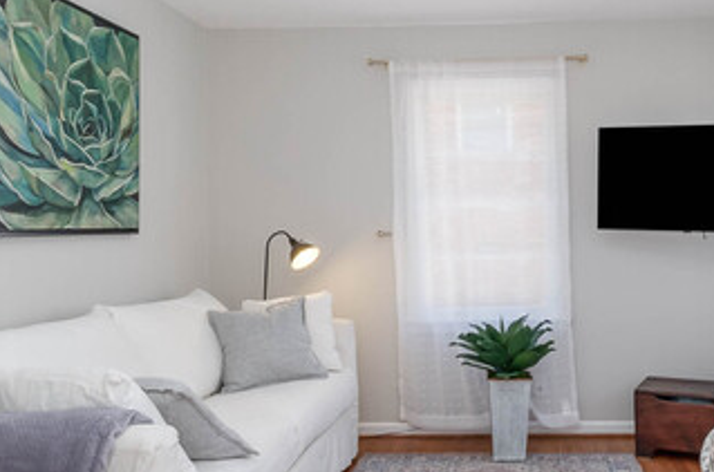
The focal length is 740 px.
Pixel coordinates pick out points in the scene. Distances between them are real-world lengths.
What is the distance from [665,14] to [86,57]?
9.84 ft

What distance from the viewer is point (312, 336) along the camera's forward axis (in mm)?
3822

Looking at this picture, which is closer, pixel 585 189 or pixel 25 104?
pixel 25 104

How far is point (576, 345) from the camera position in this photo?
424 centimetres

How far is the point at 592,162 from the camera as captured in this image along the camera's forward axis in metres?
4.20

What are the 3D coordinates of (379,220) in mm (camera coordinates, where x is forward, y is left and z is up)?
(4476, -152, 94)

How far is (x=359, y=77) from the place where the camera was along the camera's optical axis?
4.50 meters

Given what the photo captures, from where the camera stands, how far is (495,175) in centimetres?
426

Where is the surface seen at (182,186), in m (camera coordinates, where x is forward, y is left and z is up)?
(4.38, 0.93, 0.27)

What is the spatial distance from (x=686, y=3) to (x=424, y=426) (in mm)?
2827

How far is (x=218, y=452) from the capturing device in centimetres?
249

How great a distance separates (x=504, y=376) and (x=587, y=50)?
1961mm

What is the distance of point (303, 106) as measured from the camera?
180 inches

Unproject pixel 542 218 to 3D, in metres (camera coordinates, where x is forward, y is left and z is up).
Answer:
(4.21, -1.09, 0.11)

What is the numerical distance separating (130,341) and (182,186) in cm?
141

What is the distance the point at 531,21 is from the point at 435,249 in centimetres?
145

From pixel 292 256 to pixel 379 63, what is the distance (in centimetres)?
127

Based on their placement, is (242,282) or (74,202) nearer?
(74,202)

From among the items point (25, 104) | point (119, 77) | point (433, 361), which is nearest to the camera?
point (25, 104)

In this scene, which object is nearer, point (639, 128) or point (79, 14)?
point (79, 14)

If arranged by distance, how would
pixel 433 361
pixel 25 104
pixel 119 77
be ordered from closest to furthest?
pixel 25 104 → pixel 119 77 → pixel 433 361

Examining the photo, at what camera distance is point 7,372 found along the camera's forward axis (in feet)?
7.21

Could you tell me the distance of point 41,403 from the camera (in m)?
2.11
